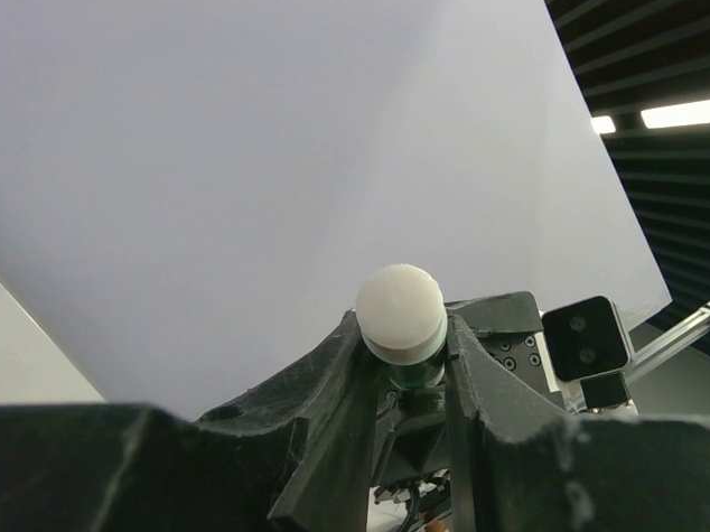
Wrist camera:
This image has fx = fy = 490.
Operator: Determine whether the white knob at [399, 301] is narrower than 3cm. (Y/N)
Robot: Y.
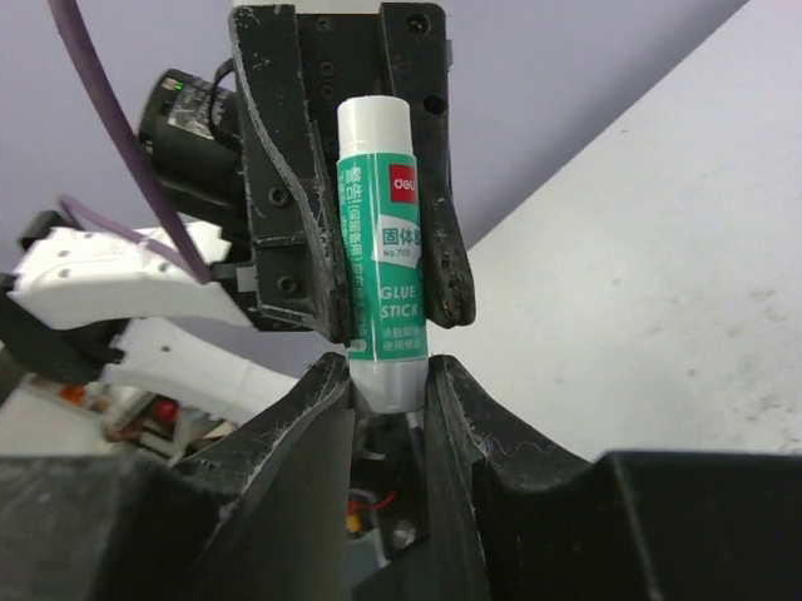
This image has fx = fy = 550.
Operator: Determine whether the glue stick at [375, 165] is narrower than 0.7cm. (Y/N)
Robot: N.
